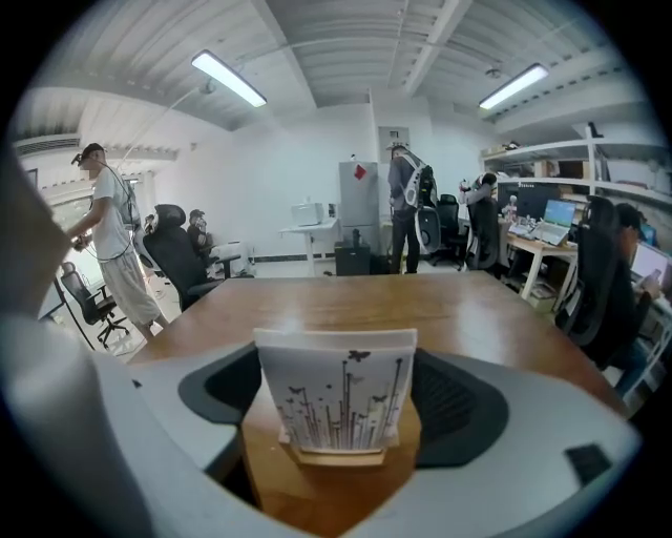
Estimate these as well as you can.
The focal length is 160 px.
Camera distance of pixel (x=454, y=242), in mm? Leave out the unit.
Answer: 2166
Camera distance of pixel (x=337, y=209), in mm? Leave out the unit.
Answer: 2491
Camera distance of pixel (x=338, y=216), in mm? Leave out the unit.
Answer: 2529
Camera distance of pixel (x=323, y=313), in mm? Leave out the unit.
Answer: 368
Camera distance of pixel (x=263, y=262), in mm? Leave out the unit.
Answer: 2990
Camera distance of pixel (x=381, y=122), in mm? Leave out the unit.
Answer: 1842
